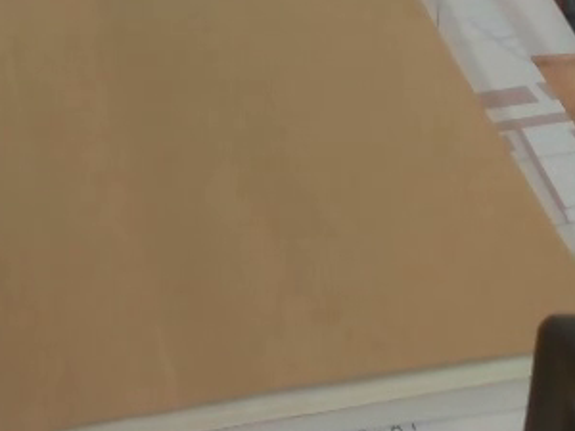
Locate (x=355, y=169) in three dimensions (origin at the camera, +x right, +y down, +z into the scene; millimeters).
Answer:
(16, -11, 274)

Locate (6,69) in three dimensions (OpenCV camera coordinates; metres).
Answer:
(-0.074, -0.038, 0.300)

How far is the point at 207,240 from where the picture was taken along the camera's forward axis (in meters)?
0.256

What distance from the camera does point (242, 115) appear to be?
0.287 metres

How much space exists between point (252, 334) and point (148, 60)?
0.318ft

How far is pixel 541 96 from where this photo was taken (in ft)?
1.040

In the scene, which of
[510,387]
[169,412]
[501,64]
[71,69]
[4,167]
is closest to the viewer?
[169,412]

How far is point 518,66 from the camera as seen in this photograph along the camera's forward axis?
327 millimetres

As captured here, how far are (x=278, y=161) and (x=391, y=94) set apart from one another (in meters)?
0.038

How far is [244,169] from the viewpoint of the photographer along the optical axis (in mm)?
273

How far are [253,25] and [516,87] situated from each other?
0.072 meters

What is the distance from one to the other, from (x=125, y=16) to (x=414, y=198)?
0.337ft

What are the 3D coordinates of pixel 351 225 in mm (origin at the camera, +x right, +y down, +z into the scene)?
(14, 2, 261)

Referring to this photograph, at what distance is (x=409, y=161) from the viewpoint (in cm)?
27.7

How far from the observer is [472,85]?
1.049 feet

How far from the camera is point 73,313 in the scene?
0.241 m

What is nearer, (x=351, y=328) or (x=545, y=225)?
(x=351, y=328)

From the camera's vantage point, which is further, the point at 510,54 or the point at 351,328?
the point at 510,54

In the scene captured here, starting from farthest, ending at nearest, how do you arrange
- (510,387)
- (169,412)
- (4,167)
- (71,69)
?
(71,69)
(4,167)
(510,387)
(169,412)

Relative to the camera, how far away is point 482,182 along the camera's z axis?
0.894ft

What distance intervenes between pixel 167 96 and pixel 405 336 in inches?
3.67

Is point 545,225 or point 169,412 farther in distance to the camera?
point 545,225

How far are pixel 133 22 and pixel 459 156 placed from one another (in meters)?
0.098
